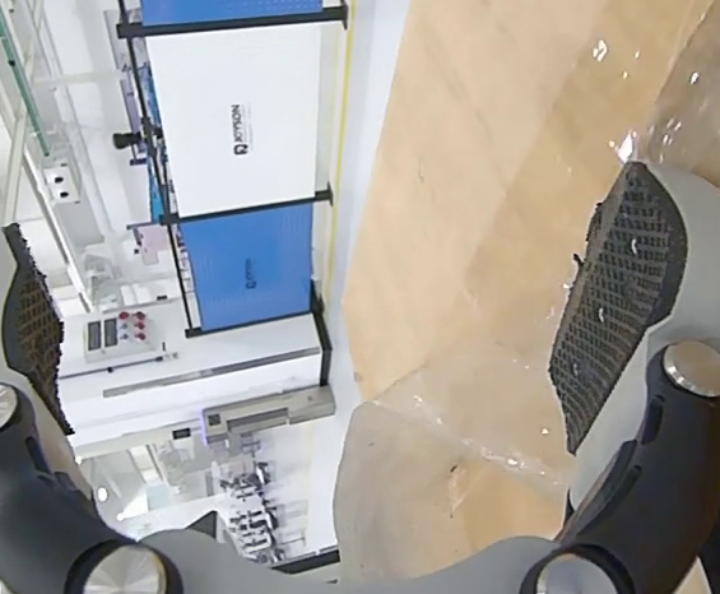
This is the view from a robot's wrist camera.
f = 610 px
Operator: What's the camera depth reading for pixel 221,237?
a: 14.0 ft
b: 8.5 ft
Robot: a
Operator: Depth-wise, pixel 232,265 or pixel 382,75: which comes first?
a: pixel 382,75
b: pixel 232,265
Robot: a
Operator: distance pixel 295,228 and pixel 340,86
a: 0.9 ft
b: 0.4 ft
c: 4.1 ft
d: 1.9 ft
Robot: c
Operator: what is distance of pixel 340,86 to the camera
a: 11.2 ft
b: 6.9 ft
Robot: a
